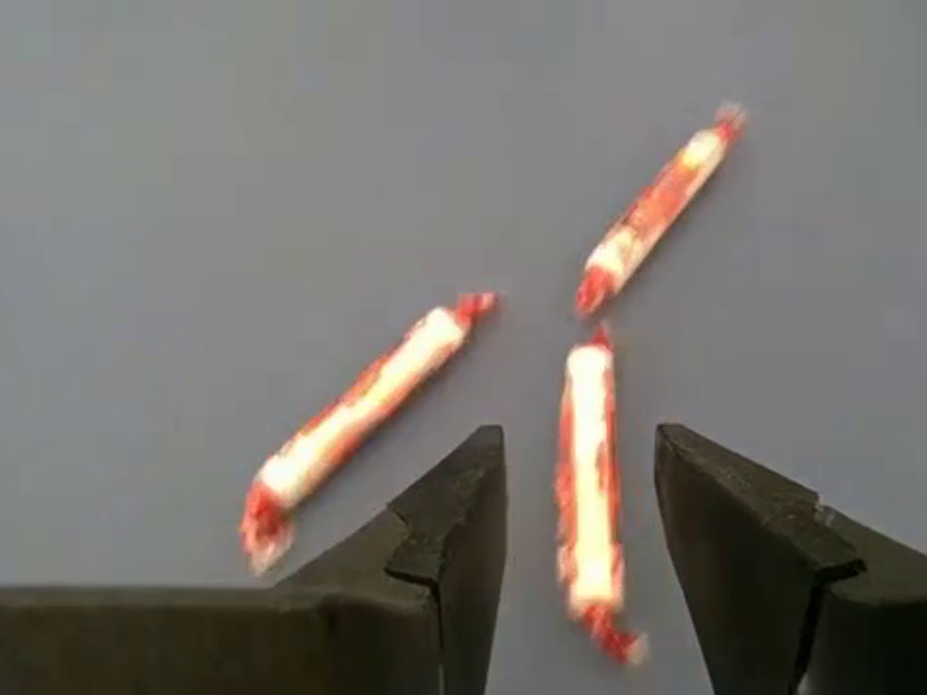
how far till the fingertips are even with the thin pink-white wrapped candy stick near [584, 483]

3.1 cm ahead.

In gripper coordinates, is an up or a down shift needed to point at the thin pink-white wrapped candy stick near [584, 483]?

Go down.

